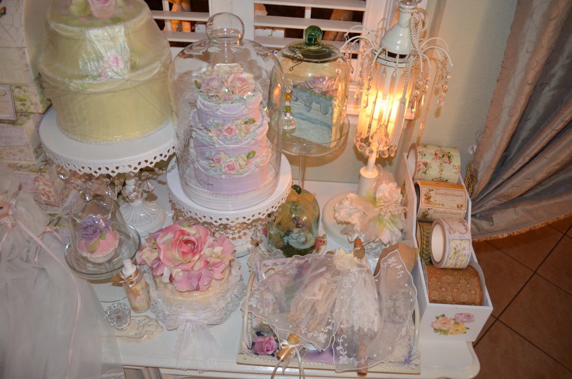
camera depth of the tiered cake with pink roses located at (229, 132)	96 centimeters
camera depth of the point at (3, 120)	108 centimeters
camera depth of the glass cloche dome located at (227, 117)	96 centimeters
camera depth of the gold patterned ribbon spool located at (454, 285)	106 centimeters
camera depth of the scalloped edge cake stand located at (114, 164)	101 centimeters
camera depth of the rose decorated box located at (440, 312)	104 centimeters
